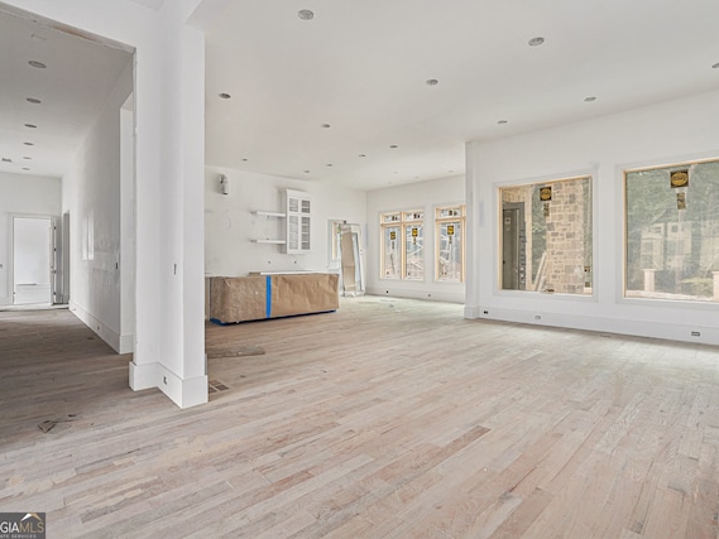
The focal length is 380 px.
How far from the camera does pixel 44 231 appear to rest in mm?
11173

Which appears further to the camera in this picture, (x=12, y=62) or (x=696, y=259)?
(x=696, y=259)

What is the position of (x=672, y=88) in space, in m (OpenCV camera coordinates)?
(3.79, -2.18, 4.51)

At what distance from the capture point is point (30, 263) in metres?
11.0

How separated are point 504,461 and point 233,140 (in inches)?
257

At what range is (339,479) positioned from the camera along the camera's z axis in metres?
1.83

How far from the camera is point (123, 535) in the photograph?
1.46m

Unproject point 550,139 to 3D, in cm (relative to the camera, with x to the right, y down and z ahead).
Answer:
(302, -206, 597)

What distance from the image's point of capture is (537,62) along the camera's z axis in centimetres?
394

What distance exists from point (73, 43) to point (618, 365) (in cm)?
610

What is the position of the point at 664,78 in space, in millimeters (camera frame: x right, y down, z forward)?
(3478, -2177, 4264)

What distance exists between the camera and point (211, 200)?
870 centimetres

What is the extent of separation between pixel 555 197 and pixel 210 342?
18.4 ft

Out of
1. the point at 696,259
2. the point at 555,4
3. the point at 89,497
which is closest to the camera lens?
the point at 89,497

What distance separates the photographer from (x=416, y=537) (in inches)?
56.6

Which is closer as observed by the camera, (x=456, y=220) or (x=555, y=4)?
(x=555, y=4)

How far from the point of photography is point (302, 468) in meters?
1.92

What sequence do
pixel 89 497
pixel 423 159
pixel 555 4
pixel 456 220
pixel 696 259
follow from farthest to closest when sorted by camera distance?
pixel 456 220 > pixel 423 159 > pixel 696 259 > pixel 555 4 > pixel 89 497

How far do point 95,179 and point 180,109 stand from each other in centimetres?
371

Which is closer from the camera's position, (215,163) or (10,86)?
(10,86)

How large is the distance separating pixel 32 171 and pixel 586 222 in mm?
11221

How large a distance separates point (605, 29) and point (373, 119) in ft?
10.0

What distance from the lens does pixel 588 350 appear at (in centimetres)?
440
